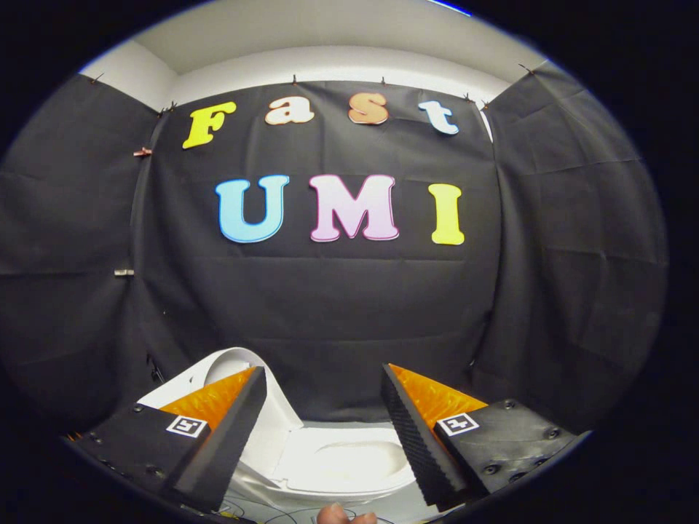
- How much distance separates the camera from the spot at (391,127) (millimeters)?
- I'd estimate 936 millimeters.
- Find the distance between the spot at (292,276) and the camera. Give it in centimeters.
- Its depth is about 88.6 centimeters.
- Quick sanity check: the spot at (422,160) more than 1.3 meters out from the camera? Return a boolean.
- false
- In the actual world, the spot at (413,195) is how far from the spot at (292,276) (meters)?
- approx 0.615 meters
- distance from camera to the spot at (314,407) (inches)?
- The camera is 36.5 inches from the spot at (314,407).
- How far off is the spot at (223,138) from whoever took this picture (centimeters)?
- 88.3 centimeters, roughly.
